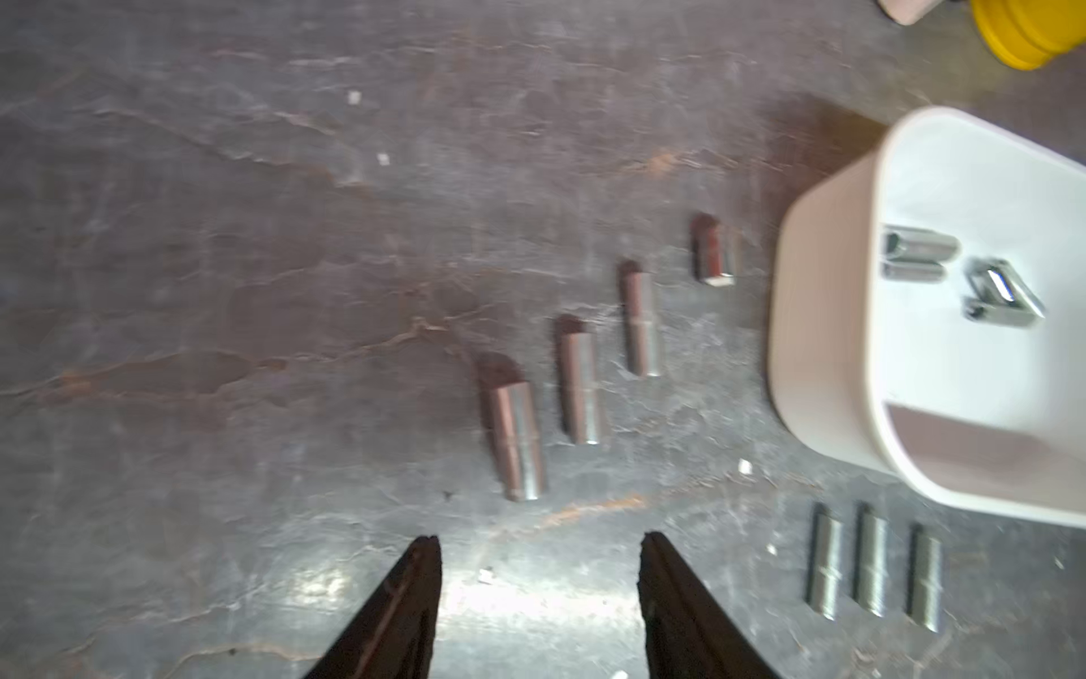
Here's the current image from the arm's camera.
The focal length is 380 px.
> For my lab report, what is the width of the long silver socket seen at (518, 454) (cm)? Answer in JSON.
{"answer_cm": 1.9}
